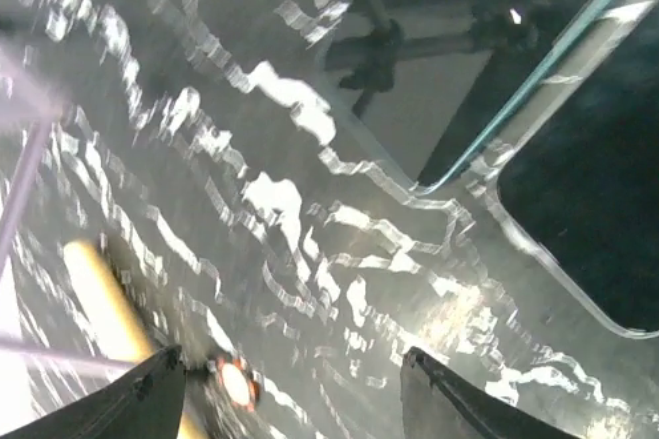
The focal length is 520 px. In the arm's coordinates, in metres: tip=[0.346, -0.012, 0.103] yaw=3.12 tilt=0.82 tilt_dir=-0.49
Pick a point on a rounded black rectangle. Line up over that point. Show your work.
Rounded black rectangle: at (629, 192)
Where the gripper would land: (451, 257)
Gap right in the image ≈ 0.053 m
Gap up in the image ≈ 0.041 m
Image right, in the arm's axes = (cos(yaw), sin(yaw)) = (cos(3.12), sin(3.12)) = (-1.000, 0.022)
Image up, in the arm's axes = (-sin(yaw), cos(yaw)) = (-0.022, -1.000)
Move = gap right × image right + gap up × image up = 0.053 × (-1.000, 0.022) + 0.041 × (-0.022, -1.000) = (-0.054, -0.040) m
Target = tip + move = (0.346, -0.012) + (-0.054, -0.040) = (0.292, -0.052) m
Length of the move = √((-0.054)² + (-0.040)²) = 0.067 m
Lined up already (within 0.02 m)? 0.067 ≥ 0.02, so no
